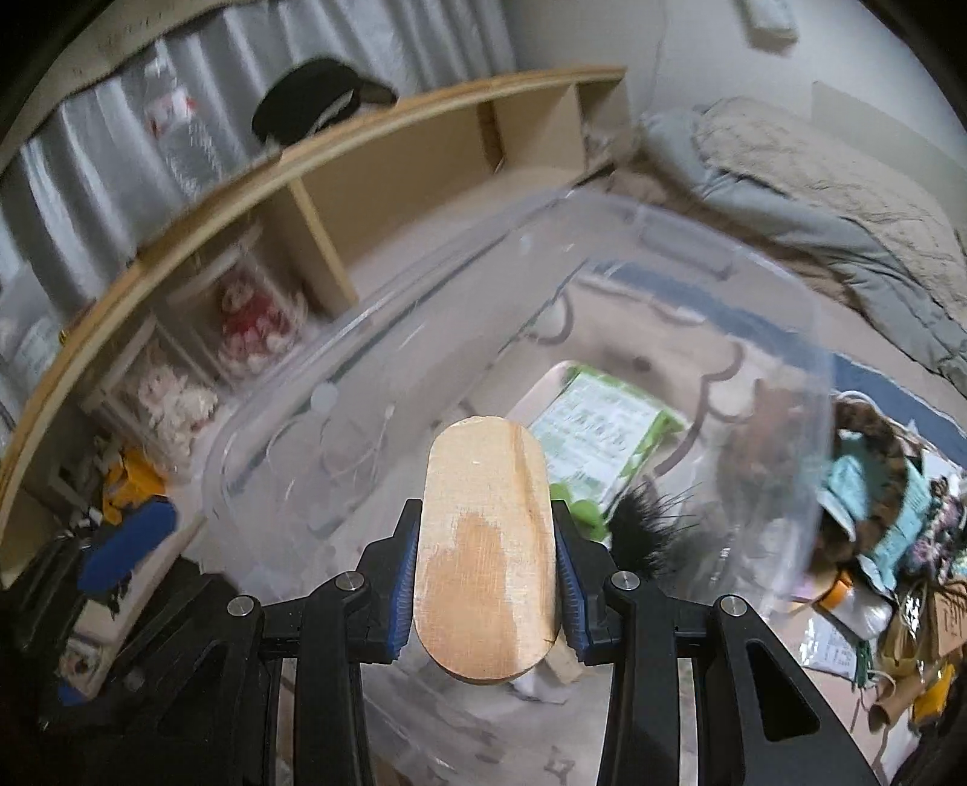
<question>Please check if the wooden oval board's width goes beyond 0.9 inches.</question>
<answer>yes</answer>
<question>Now determine: the green packet or the wooden oval board, which is farther from the camera?</question>
<answer>green packet</answer>
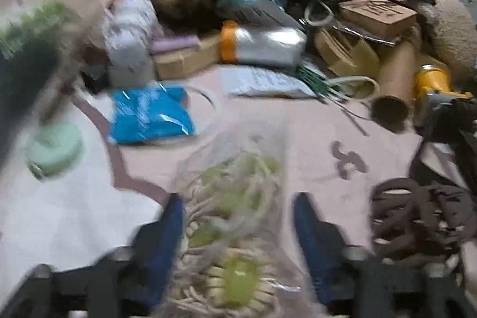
<question>Now determine: the orange cap or the clip, which is farther from the camera?</question>
<answer>orange cap</answer>
